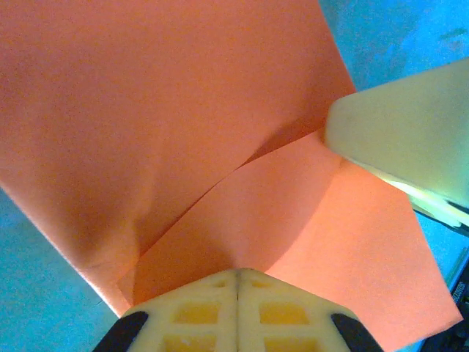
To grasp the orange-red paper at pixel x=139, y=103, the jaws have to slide left.
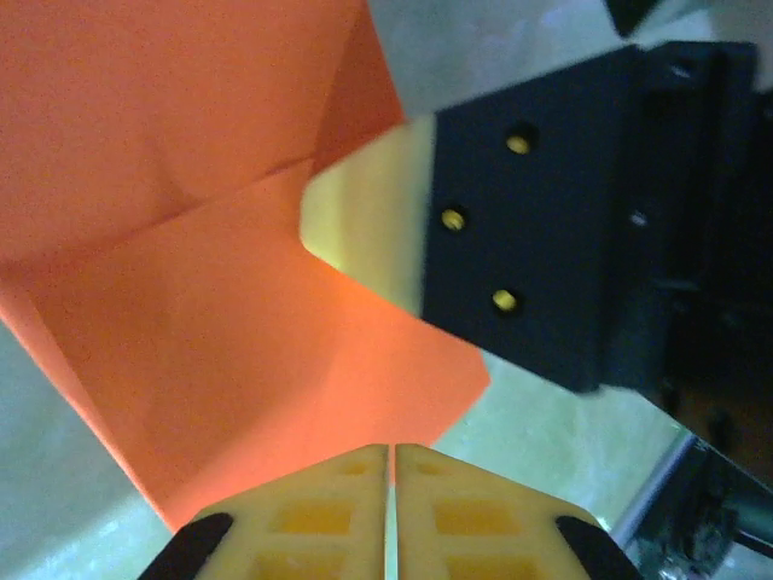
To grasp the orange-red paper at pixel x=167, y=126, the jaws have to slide left.
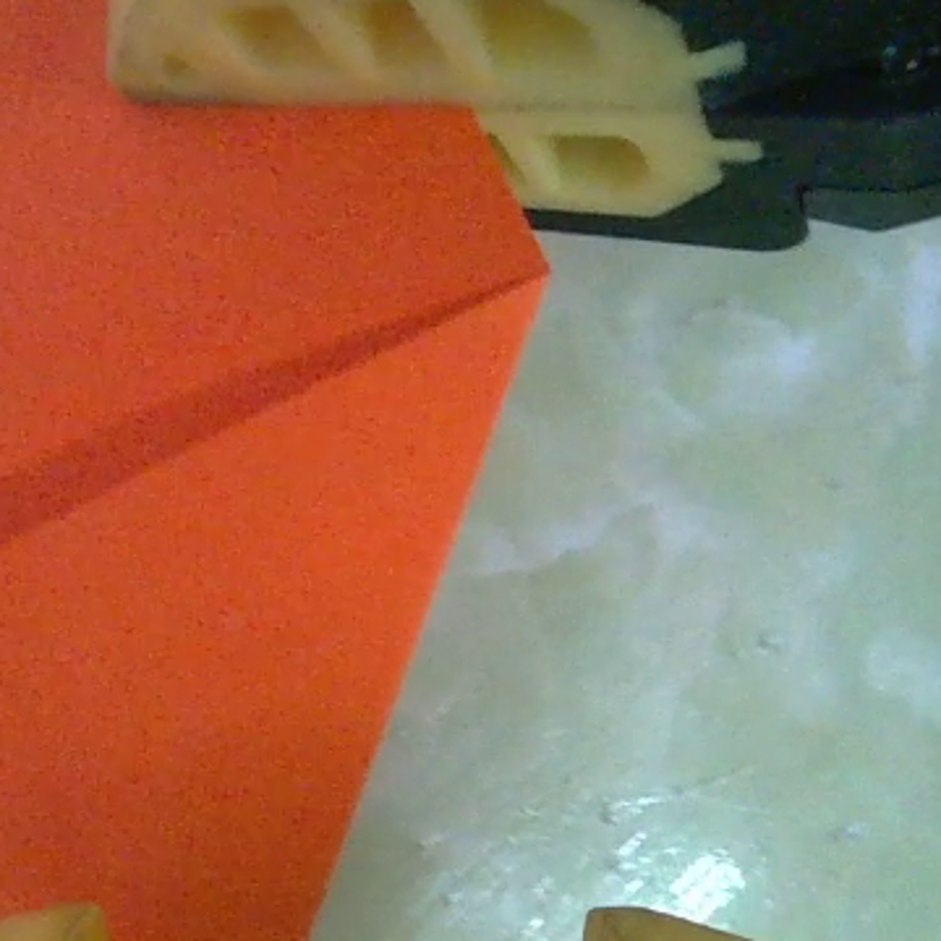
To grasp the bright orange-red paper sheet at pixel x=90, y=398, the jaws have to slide left.
